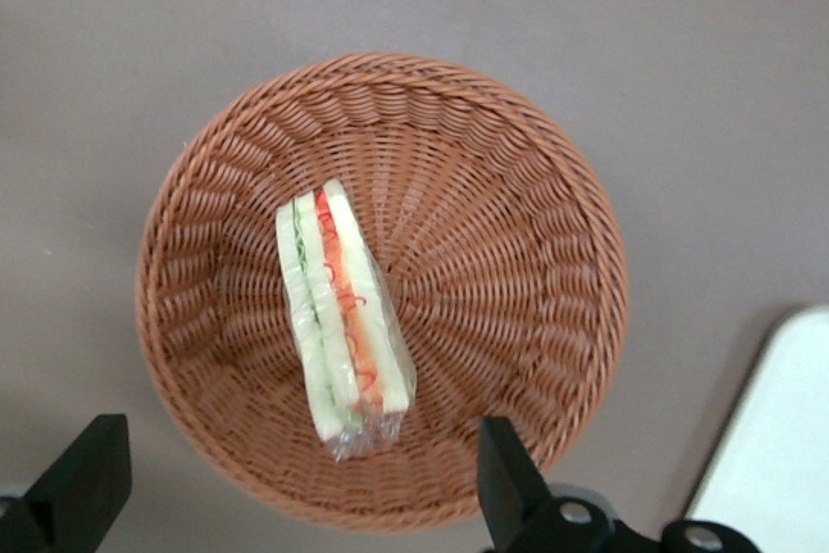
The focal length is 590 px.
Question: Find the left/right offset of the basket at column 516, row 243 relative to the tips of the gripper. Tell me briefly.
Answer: 12.2 centimeters to the right, approximately.

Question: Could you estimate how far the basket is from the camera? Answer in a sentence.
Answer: That's 39.0 centimeters.

